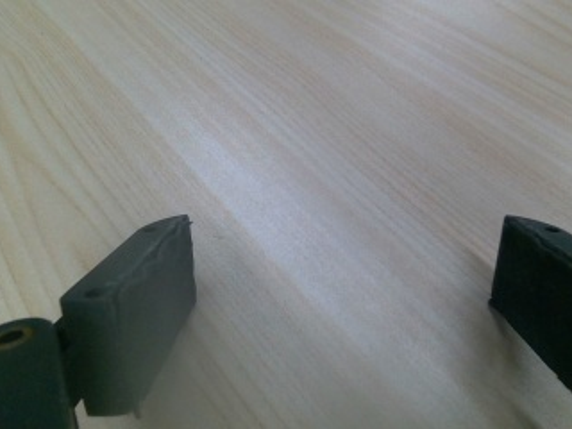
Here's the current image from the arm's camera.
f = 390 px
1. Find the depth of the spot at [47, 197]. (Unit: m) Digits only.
0.123
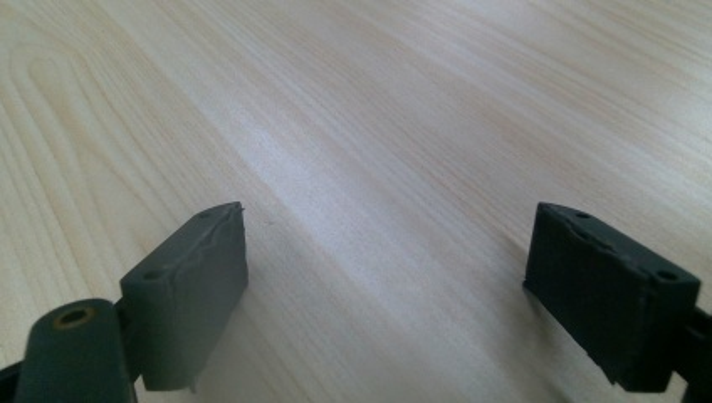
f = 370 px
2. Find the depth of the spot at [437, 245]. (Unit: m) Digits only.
0.107
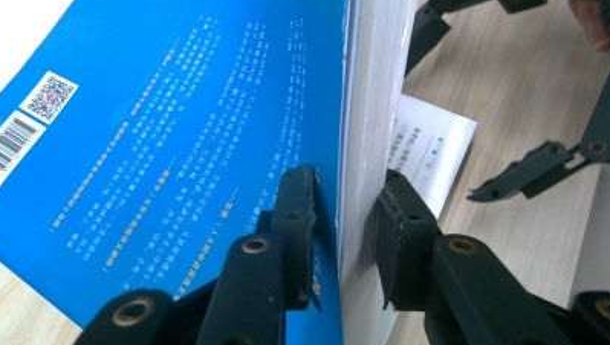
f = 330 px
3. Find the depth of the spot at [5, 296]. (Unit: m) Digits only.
0.183
